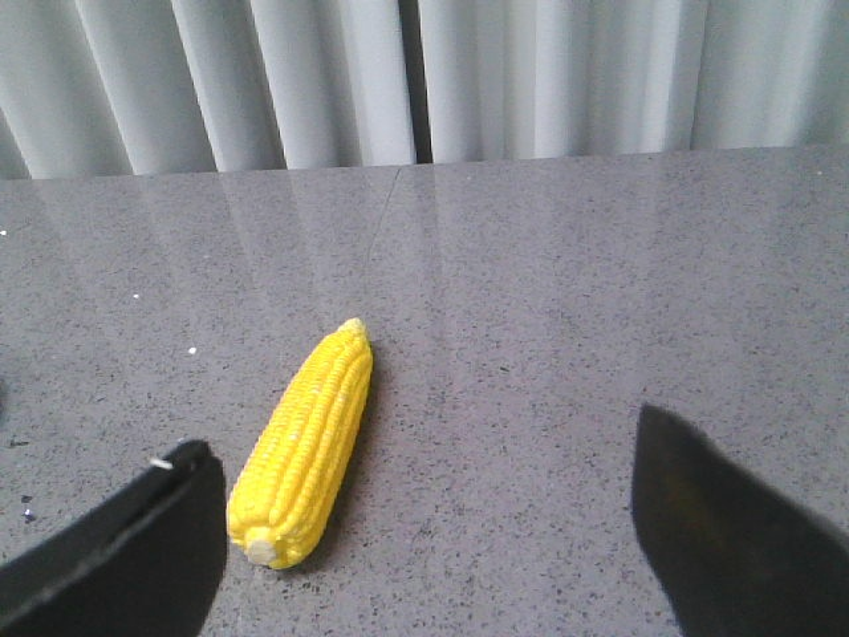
- For a straight-on approach to the corn at [287, 485], what lateral and vertical repositioning does the gripper need first?
a) left by 6.8 cm / down by 12.0 cm b) right by 6.8 cm / down by 12.0 cm c) right by 6.8 cm / up by 12.0 cm d) left by 6.8 cm / up by 12.0 cm
- a
- Along the gripper's axis, how far is the corn at [287, 485] ahead of the jaws?
a) 25.0 cm b) 16.4 cm c) 10.8 cm d) 7.1 cm
- b
